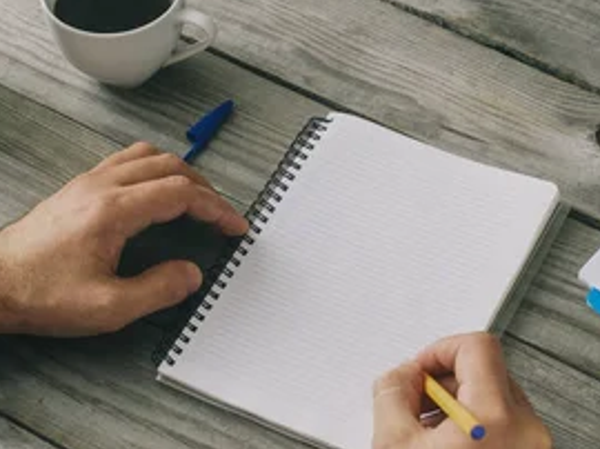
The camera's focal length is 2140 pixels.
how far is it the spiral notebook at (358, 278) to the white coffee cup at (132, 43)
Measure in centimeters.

19.8

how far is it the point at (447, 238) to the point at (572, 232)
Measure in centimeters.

7.4

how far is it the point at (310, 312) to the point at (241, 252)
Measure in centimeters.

5.6

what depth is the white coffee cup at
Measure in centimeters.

124.1

